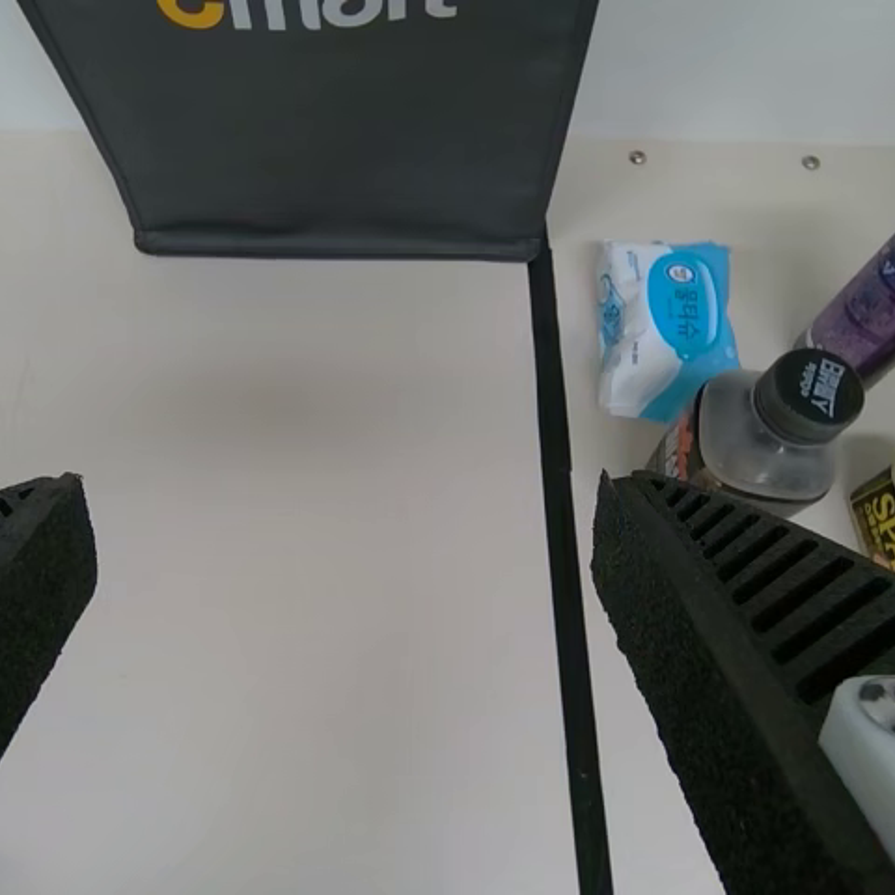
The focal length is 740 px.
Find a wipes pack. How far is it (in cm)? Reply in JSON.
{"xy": [666, 336], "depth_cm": 45.6}
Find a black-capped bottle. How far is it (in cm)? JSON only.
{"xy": [754, 439], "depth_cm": 33.5}
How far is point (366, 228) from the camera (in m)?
0.53
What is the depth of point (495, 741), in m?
0.41
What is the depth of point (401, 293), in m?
0.53
